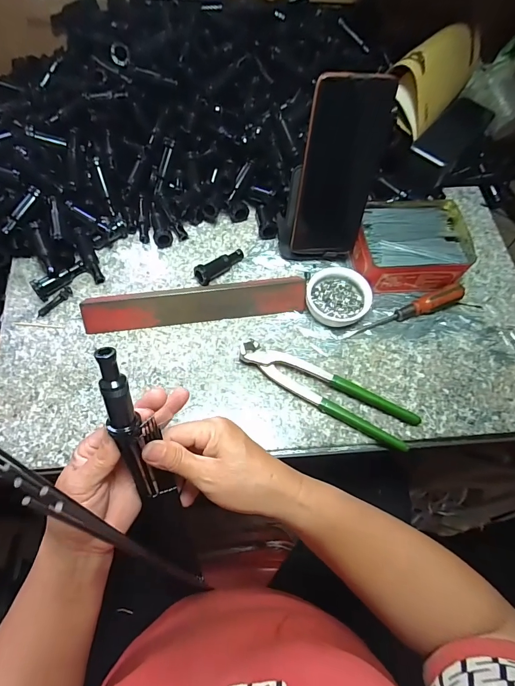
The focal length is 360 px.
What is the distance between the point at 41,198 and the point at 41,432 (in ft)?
0.94

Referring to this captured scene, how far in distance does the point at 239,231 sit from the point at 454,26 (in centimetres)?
41.8

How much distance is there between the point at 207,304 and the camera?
16.95 inches

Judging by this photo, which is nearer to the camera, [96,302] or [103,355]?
[103,355]

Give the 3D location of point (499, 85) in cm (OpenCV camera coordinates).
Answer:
(34.2, -36.1, 61.2)

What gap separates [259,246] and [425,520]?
0.76 m

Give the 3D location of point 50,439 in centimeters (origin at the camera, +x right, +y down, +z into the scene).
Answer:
(-21.9, 10.4, 35.2)

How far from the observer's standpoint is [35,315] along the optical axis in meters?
0.42

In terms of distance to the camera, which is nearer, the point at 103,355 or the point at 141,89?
the point at 103,355

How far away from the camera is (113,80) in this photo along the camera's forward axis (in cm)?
47.8

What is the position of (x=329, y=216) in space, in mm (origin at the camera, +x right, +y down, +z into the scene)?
(100, -177, 574)

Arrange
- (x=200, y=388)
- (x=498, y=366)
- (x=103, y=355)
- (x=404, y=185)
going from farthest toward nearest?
(x=404, y=185) > (x=498, y=366) > (x=200, y=388) > (x=103, y=355)

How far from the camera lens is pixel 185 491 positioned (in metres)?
0.31

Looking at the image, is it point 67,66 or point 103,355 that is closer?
point 103,355

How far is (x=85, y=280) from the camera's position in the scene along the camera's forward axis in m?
0.45

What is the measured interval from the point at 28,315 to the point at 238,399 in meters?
0.27

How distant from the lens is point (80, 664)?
259 mm

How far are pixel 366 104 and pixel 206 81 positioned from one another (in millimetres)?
204

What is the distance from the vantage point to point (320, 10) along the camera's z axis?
57.4 cm

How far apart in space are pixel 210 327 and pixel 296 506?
0.776 ft

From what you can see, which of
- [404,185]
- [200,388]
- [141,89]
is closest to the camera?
[200,388]

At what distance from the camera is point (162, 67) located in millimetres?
509

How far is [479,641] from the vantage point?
259mm
